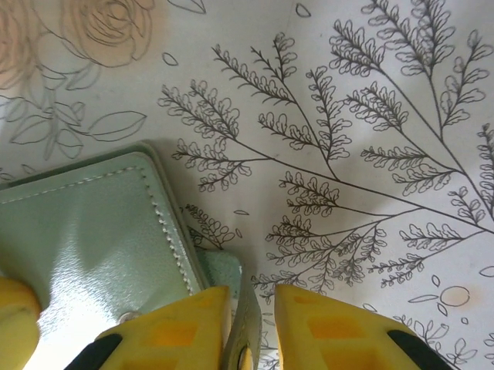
The lateral correction needed for the wallet is to the left.
The forward distance from the fingertips along the gripper's axis to the wallet is 14 millimeters.
On the wrist cam picture, the wallet is away from where the fingers aim, vertically, by 16 millimeters up.
